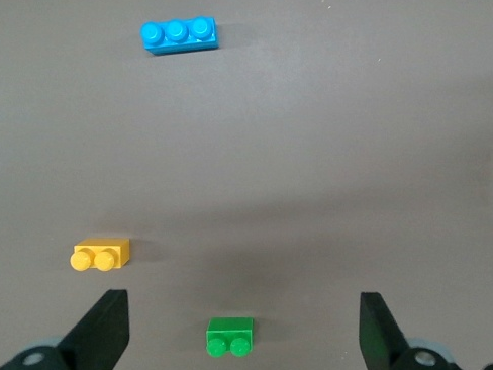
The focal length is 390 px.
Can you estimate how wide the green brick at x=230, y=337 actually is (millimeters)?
~65 millimeters
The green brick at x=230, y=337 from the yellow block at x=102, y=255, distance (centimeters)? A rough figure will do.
~20 centimeters
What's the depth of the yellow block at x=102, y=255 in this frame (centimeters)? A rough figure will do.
~51 centimeters
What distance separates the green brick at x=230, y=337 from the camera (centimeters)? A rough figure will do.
~53 centimeters
